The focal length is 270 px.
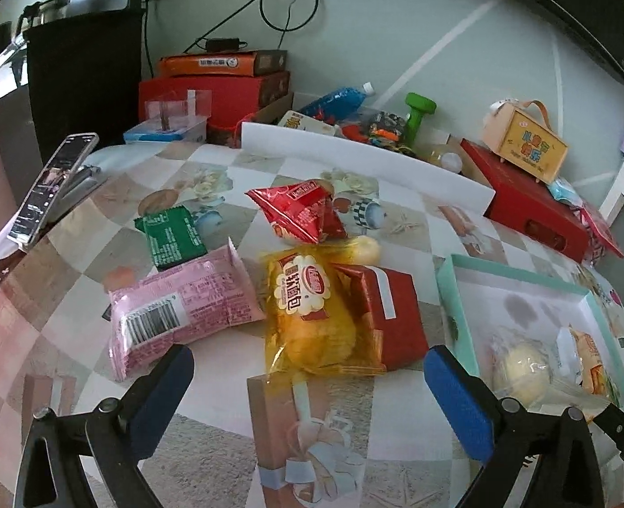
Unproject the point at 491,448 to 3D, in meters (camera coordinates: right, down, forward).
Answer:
(0.051, 0.052, 0.049)

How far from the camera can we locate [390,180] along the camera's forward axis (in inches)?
15.02

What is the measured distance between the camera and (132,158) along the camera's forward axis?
0.333m

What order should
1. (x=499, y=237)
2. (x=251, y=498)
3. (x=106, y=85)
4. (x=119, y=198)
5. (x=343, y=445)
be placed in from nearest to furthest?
(x=251, y=498)
(x=343, y=445)
(x=119, y=198)
(x=499, y=237)
(x=106, y=85)

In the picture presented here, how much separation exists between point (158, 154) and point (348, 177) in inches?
10.38

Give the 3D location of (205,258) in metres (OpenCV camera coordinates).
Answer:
(-0.069, 0.003, 0.168)

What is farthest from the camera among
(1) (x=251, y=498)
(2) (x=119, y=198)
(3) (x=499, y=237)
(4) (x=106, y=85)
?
(4) (x=106, y=85)

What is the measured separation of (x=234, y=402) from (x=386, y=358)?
0.095 m

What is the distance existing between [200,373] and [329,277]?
10.1 cm

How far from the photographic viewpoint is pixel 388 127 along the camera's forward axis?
54.1cm

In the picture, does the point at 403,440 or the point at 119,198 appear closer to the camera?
the point at 403,440

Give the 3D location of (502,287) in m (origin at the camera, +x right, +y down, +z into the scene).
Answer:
(0.210, 0.034, 0.247)

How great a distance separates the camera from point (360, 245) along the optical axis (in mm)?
204

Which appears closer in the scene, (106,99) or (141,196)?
(141,196)

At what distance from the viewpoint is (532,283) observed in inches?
9.58

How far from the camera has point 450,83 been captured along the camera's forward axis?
0.505 meters

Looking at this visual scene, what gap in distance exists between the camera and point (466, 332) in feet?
0.558

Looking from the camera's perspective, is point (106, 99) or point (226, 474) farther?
point (106, 99)

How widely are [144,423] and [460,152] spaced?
2.146ft

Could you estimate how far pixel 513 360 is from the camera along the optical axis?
14.2cm

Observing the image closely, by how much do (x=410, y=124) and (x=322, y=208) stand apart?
0.488 m

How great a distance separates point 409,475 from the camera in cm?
11.7
